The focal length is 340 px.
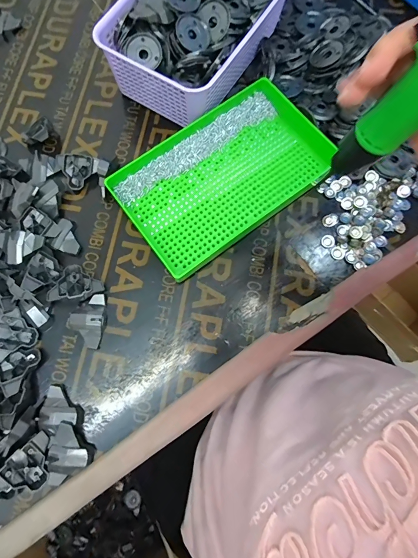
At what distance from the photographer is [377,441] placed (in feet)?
0.794

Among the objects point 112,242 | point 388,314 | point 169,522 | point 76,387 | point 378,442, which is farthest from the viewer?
point 388,314

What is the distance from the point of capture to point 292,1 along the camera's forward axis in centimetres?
48.6

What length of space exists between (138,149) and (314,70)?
0.251 m

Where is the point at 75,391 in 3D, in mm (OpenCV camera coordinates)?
(-148, 123, 365)

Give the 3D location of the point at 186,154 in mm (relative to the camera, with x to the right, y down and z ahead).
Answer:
(-29, -156, 408)

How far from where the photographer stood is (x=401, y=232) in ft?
1.358

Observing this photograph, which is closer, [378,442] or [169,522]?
[378,442]

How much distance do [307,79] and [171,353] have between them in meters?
0.390

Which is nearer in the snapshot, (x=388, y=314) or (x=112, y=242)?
(x=112, y=242)

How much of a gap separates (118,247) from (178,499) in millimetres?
369

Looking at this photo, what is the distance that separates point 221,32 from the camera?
377 mm

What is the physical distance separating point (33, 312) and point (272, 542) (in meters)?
0.306

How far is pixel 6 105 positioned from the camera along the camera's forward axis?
1.438 ft

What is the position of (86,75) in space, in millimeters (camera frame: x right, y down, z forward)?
(-175, -289, 450)

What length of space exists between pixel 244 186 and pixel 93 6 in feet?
1.248

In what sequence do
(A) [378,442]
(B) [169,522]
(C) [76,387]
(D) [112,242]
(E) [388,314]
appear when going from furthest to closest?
(E) [388,314], (B) [169,522], (D) [112,242], (C) [76,387], (A) [378,442]

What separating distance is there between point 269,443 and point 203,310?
0.147 meters

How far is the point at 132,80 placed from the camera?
401mm

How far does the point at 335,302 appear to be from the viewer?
1.252ft

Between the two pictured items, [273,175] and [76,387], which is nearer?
[76,387]

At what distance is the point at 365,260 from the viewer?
1.329 ft

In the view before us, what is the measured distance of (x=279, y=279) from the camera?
1.309 feet
